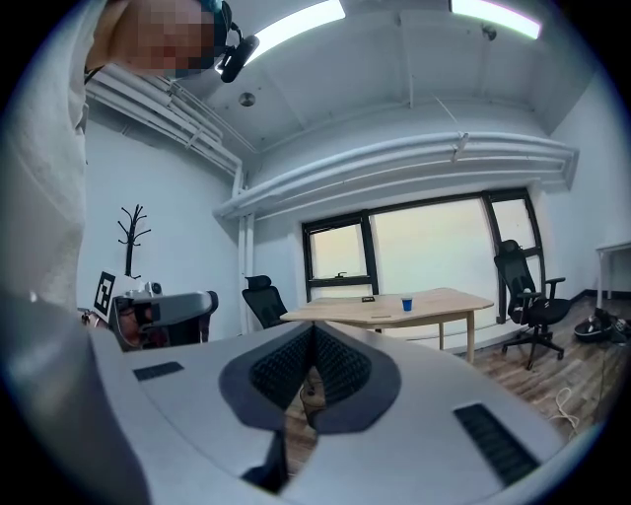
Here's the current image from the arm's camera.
Question: Less than 0.7 m between the lens and the spot at pixel (x=214, y=146)?
Answer: no

Question: Depth estimate for the spot at pixel (x=271, y=162), please.
Answer: 2.21 m

Question: How far into the scene is the spot at pixel (x=249, y=296), counting from the camera?
Answer: 1.35 m

Question: I need to know which of the spot at pixel (x=398, y=331) and the spot at pixel (x=273, y=213) is farther from the camera.
Answer: the spot at pixel (x=273, y=213)

Question: Tell me if the spot at pixel (x=339, y=214) is beyond 0.9 m from the camera.
Answer: yes

